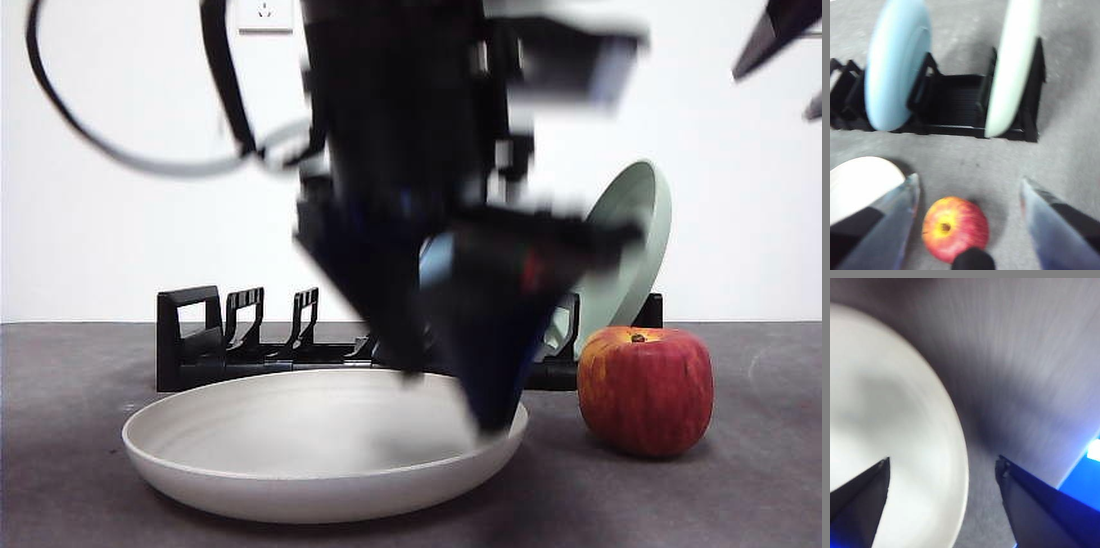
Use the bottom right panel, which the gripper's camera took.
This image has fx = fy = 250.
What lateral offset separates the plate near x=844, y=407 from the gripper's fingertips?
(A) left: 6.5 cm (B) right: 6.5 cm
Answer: A
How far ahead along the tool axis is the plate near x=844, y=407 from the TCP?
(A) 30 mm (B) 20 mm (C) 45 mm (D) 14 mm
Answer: C
